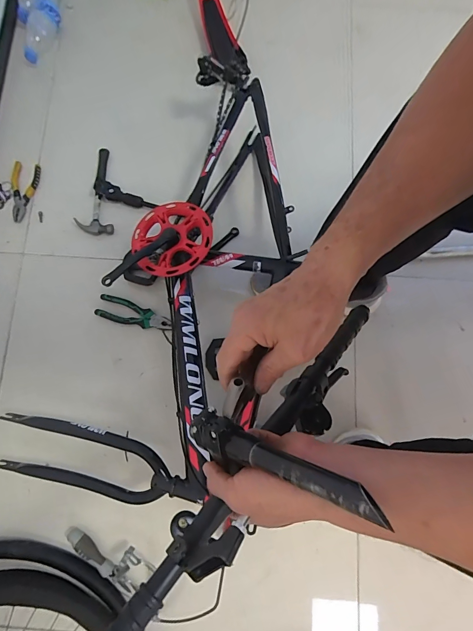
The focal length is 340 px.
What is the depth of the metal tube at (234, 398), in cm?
31.2
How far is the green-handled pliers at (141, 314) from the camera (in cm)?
78.2
